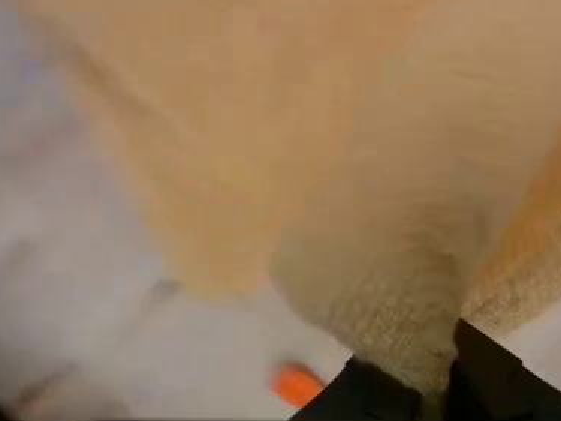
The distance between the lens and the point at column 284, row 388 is 20.3 cm.
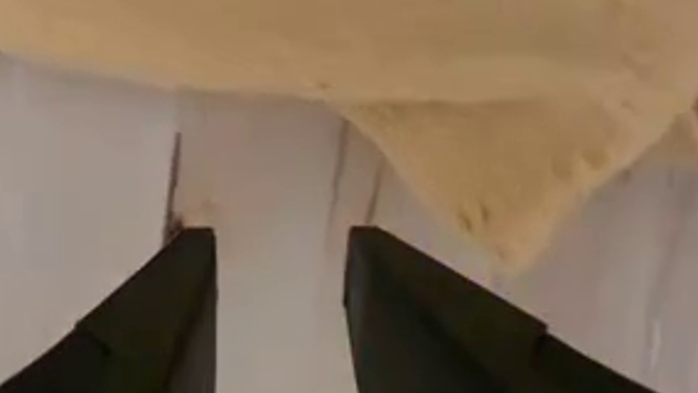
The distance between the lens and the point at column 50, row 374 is 6.3 cm.
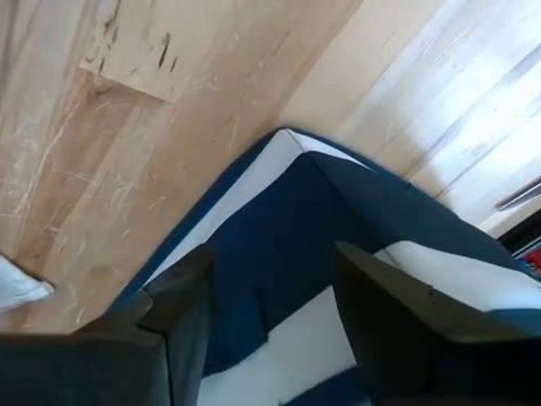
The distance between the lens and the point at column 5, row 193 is 17.1 cm.
